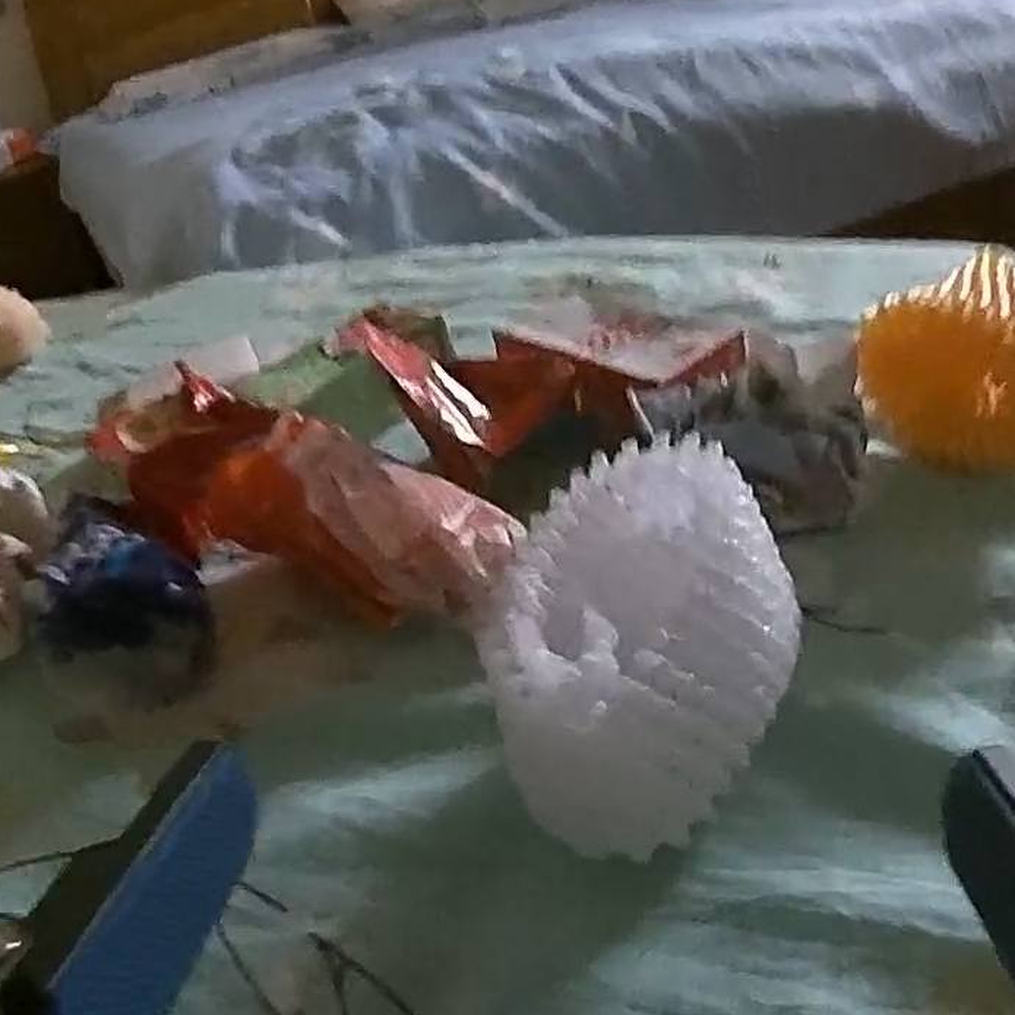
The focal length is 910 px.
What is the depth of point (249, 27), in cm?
221.9
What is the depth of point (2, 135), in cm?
190.5
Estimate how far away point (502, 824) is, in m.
0.20
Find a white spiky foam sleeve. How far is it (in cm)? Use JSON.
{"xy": [650, 650], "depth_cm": 16.4}
